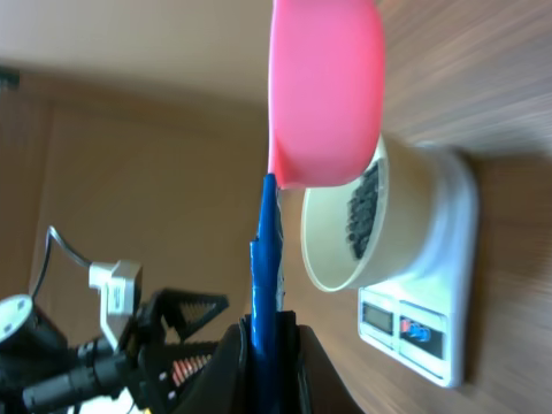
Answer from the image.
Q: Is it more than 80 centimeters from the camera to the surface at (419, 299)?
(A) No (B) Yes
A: (A) No
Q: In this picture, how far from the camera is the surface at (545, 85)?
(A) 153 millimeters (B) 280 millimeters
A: (B) 280 millimeters
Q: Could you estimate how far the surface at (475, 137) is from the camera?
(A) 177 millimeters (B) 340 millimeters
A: (B) 340 millimeters
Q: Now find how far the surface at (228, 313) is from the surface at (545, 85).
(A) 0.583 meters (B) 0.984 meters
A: (B) 0.984 meters
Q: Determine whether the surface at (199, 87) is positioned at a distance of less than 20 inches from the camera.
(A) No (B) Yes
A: (A) No
